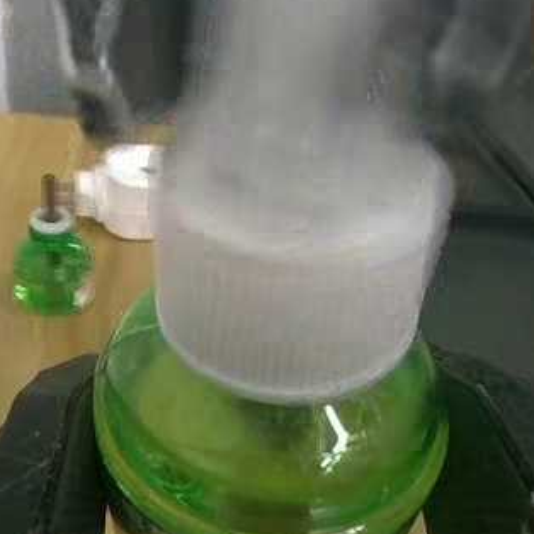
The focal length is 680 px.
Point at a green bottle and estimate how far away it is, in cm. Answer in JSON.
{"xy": [55, 284], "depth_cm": 35.7}
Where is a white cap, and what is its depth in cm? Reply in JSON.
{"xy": [300, 211], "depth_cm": 5.3}
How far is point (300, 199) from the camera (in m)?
0.05
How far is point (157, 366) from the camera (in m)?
0.07
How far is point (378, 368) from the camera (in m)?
0.06
